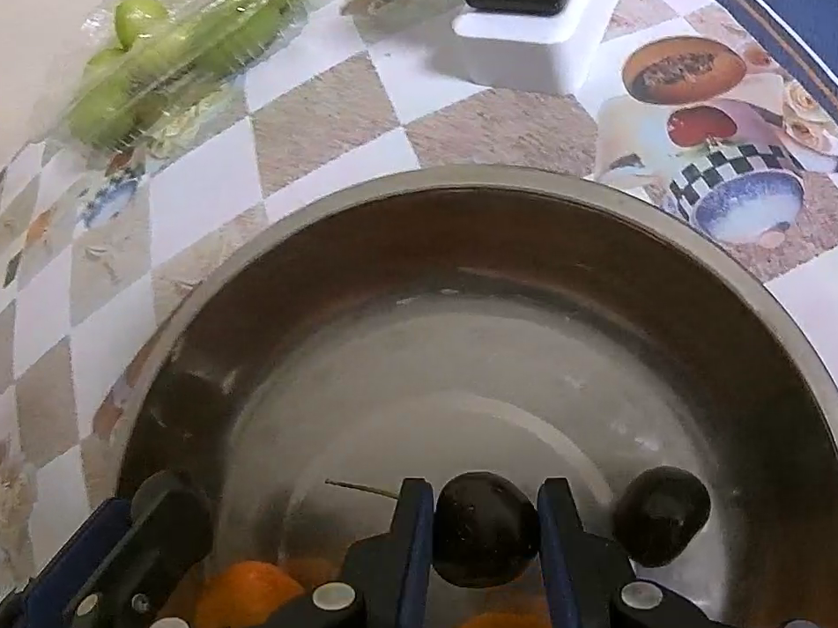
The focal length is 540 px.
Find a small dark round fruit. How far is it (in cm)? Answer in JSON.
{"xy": [488, 523], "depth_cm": 11.3}
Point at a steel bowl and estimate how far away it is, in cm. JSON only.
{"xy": [522, 325], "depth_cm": 16.6}
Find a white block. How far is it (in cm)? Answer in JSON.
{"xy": [503, 50], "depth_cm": 17.9}
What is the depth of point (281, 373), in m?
0.181
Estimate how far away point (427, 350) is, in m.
0.172
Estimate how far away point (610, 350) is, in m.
0.156
